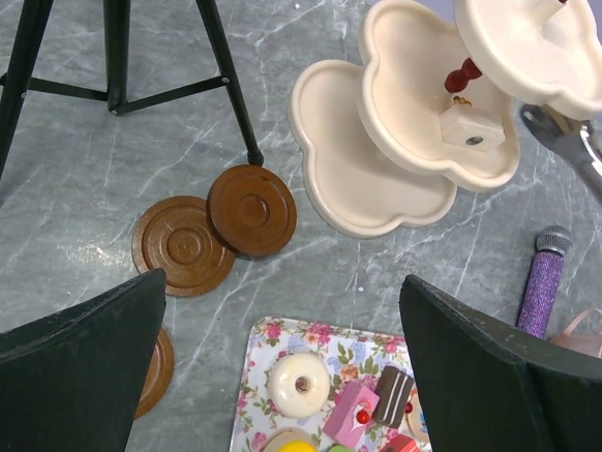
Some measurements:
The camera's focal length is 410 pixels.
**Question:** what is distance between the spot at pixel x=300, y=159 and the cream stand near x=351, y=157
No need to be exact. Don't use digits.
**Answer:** Seven centimetres

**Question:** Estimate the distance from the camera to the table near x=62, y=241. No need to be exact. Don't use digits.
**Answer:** Thirty-nine centimetres

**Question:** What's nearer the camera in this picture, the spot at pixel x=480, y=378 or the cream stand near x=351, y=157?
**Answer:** The spot at pixel x=480, y=378

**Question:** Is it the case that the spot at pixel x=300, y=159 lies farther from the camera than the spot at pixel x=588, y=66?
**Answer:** Yep

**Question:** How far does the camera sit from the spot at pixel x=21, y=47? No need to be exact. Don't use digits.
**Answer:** Twenty-five centimetres

